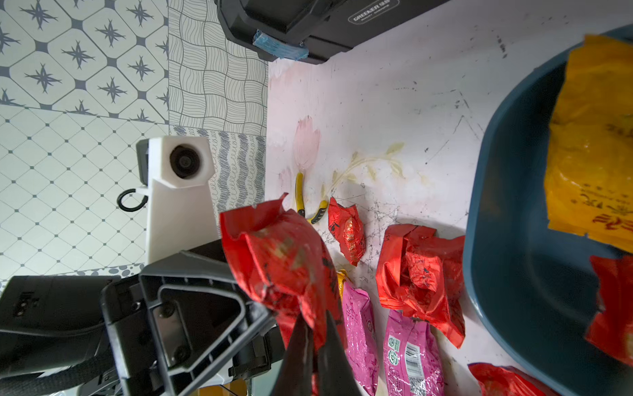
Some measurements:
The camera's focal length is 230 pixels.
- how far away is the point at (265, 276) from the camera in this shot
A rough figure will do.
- 3 inches.
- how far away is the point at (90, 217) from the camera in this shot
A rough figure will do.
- 22 inches.
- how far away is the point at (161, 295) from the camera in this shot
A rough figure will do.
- 5 inches.
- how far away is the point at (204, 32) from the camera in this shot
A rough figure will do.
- 23 inches.
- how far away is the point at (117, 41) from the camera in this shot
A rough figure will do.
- 20 inches.
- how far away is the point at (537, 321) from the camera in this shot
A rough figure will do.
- 6 inches.
